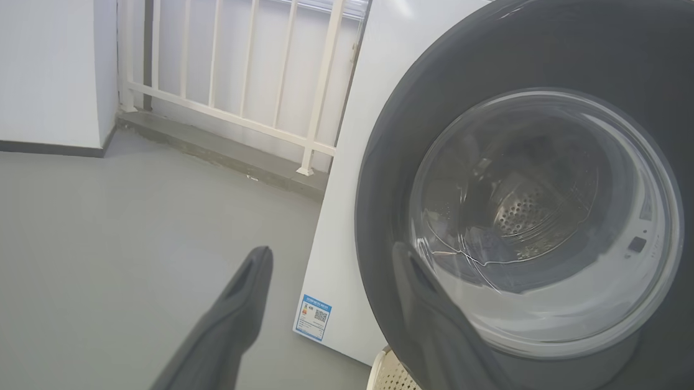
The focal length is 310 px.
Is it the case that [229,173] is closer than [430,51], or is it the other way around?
[430,51]

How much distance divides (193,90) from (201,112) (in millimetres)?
127

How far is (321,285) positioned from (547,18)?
21.68 inches

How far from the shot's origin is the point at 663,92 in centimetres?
34.1

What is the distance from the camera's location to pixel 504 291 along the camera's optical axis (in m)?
0.522

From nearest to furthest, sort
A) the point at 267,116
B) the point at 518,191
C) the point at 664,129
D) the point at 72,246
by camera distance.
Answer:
the point at 664,129 → the point at 518,191 → the point at 72,246 → the point at 267,116

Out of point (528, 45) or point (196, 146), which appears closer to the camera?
point (528, 45)

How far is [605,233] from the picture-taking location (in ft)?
1.467

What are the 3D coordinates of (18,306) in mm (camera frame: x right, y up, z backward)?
(-683, -232, -579)

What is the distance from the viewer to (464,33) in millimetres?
385

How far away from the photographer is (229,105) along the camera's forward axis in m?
1.319

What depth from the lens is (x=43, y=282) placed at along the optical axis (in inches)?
25.53

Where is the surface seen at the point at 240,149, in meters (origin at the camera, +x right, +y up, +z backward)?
(-0.491, 0.206, -1.394)

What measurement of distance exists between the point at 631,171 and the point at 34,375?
994 mm

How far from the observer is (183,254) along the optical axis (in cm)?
85.4

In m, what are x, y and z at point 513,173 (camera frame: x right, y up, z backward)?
(0.262, 0.033, -0.473)

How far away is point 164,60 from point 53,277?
1049 mm

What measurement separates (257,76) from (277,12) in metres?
0.250

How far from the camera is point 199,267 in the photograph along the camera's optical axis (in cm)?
81.8

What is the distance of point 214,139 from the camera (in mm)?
1434

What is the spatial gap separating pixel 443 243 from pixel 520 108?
9.62 inches

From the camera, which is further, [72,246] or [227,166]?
[227,166]

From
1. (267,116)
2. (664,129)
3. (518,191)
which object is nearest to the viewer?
(664,129)
